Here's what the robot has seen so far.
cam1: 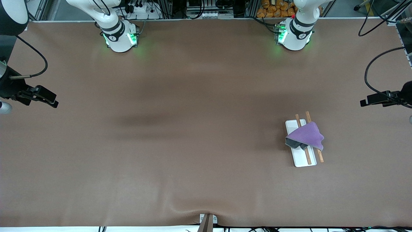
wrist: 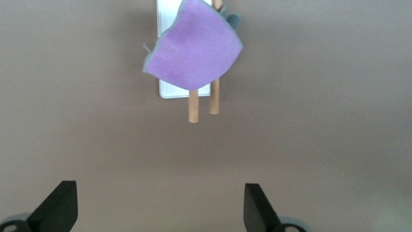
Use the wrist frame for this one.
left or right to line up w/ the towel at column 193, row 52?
right
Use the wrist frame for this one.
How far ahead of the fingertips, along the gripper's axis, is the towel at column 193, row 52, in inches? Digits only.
9.5
